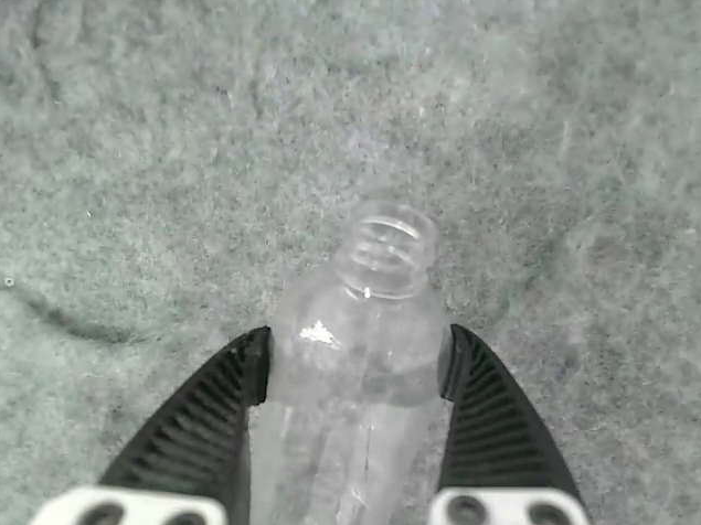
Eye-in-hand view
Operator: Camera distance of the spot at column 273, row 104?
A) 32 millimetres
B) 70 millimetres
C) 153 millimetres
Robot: C
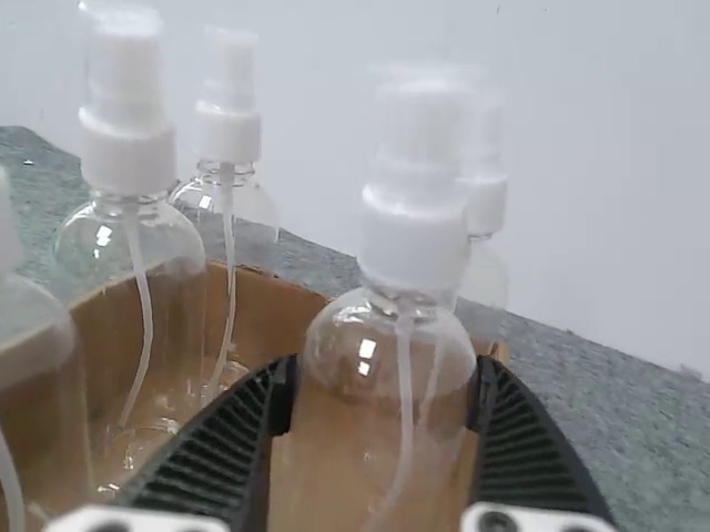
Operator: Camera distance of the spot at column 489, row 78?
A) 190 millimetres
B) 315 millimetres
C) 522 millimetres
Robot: B
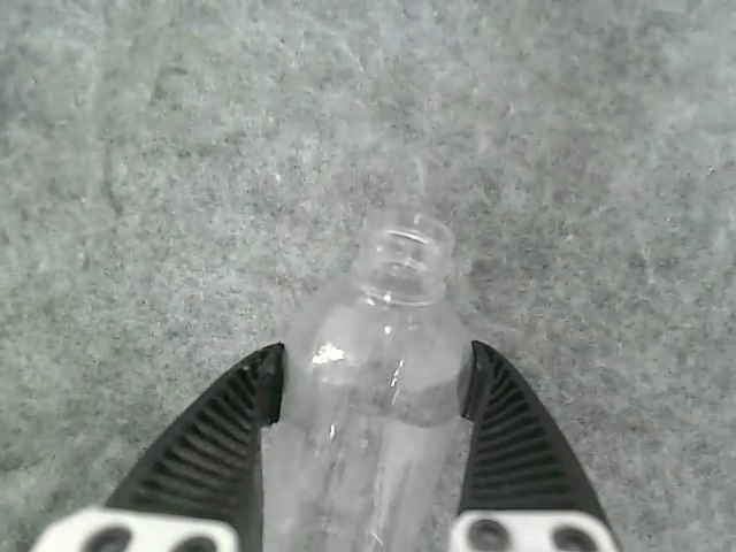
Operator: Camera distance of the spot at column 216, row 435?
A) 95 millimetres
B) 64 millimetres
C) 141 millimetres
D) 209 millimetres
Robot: A
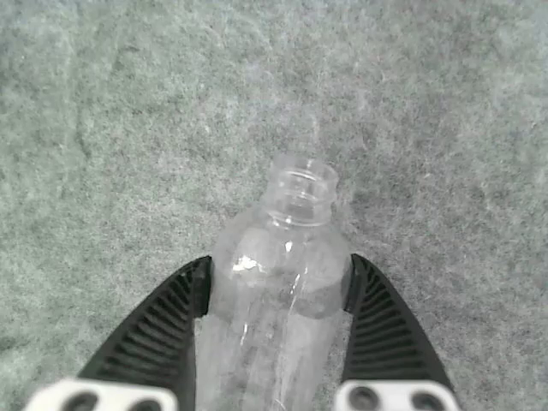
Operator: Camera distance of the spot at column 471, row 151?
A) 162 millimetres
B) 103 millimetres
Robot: A
